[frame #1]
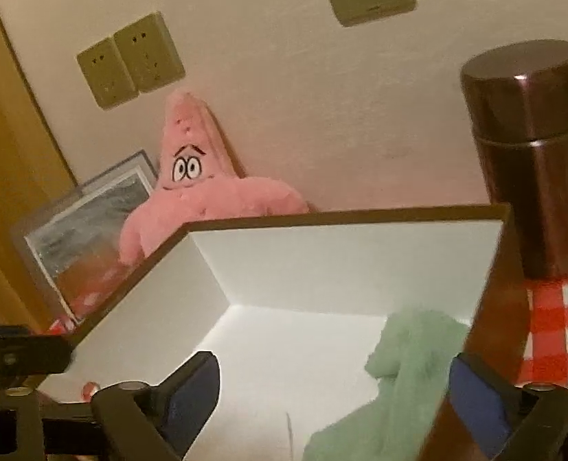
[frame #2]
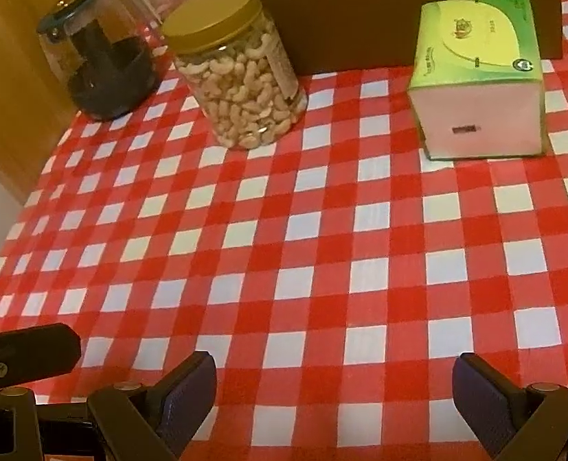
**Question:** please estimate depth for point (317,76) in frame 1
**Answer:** 0.552 m

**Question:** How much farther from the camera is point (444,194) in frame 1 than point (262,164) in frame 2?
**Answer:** 0.085 m

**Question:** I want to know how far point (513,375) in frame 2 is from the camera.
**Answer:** 0.268 m

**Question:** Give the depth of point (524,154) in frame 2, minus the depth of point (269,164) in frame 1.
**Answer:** -0.276 m

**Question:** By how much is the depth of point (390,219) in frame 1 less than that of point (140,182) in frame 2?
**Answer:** 0.128 m

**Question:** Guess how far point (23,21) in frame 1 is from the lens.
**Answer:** 0.674 m

